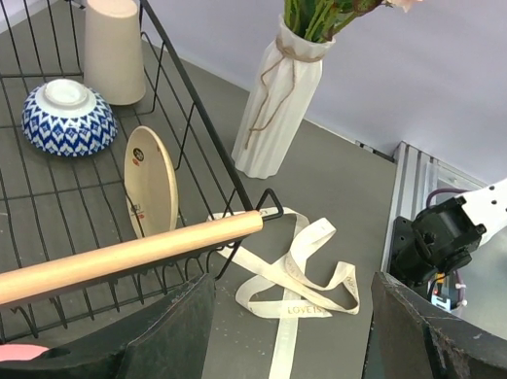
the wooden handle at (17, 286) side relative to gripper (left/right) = Left
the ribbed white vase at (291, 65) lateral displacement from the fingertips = Left 0.2cm
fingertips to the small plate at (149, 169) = 37.3cm
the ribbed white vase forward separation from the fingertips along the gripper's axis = 36.6cm
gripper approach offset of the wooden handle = 4.4cm
